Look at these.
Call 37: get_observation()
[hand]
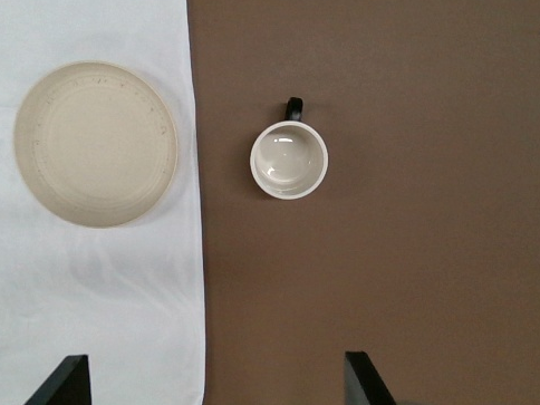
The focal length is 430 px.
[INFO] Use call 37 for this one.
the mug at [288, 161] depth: 610 millimetres
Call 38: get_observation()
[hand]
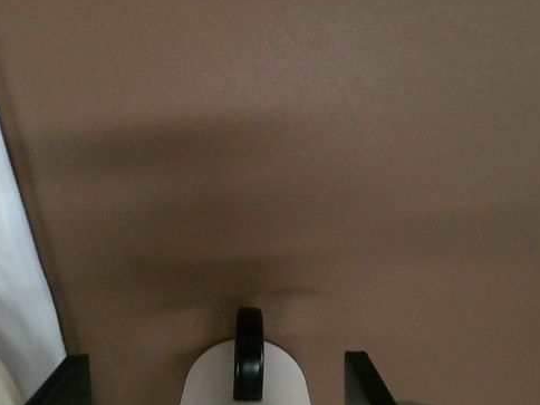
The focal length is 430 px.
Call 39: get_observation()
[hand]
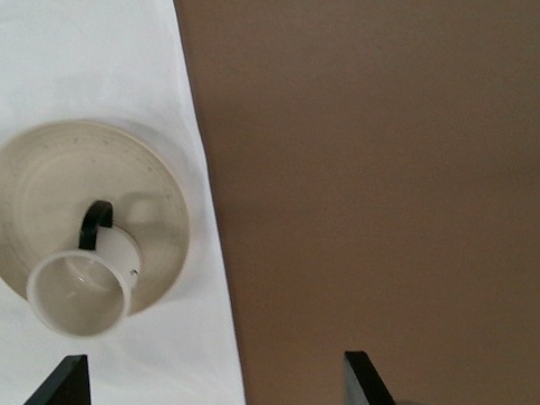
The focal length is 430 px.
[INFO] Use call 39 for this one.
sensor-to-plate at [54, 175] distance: 448 millimetres
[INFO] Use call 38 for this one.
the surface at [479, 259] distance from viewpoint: 308 millimetres
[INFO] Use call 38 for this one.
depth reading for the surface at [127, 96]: 273 millimetres
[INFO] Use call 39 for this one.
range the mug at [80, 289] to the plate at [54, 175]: 129 millimetres
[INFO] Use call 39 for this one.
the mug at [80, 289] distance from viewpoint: 468 millimetres
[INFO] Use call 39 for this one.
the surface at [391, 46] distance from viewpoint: 436 millimetres
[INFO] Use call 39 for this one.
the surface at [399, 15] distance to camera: 428 millimetres
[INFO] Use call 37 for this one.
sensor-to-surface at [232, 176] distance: 617 millimetres
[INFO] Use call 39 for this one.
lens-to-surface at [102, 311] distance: 454 millimetres
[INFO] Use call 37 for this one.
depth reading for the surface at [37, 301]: 634 millimetres
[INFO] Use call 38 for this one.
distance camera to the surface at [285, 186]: 290 millimetres
